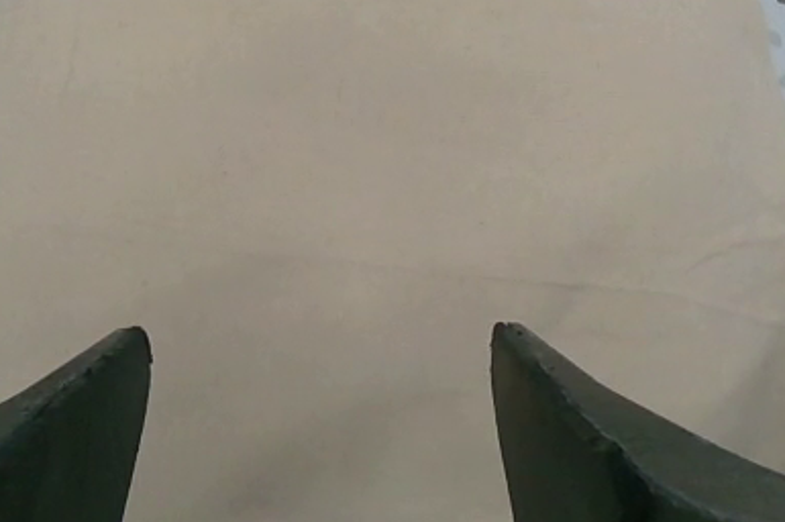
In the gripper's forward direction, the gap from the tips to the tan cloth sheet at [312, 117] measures 0.142m.
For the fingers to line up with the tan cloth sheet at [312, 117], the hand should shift 0.011m to the left.
